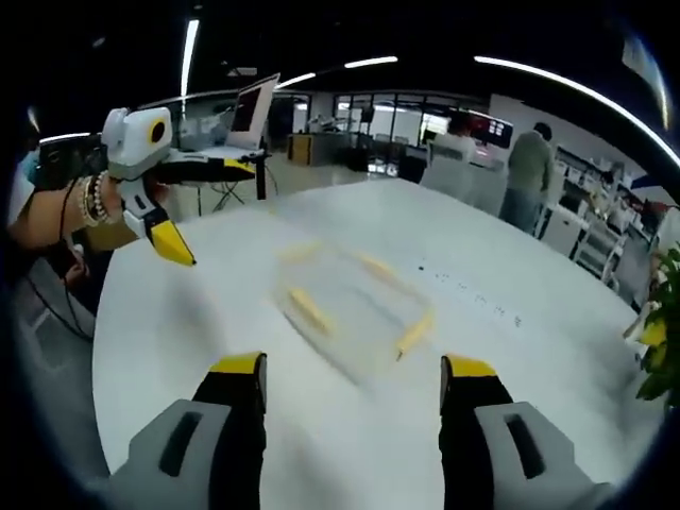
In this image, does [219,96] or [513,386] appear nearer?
[513,386]

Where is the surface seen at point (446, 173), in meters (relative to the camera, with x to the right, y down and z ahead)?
(0.550, -0.480, 1.124)

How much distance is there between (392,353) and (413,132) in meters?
5.742

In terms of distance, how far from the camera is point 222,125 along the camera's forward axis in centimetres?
449.2

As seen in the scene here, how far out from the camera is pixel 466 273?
1.333 ft

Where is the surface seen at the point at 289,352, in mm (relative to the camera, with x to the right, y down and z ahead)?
(-69, 109, 240)

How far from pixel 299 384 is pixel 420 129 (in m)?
5.800

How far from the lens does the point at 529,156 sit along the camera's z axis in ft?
4.736

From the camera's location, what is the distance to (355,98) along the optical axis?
15.950 ft

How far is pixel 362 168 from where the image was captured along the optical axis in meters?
4.901

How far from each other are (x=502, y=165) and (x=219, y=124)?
6548 millimetres

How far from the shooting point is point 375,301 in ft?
1.072

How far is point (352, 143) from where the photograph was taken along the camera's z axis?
5012 mm

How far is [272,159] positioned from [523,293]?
19.783 feet

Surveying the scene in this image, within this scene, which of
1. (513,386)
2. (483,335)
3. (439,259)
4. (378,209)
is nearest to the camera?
(513,386)

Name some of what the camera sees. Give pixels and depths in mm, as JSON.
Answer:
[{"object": "laptop", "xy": [250, 112], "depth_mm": 582}]

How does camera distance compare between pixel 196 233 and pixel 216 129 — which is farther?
pixel 216 129

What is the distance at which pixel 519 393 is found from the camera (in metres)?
0.188
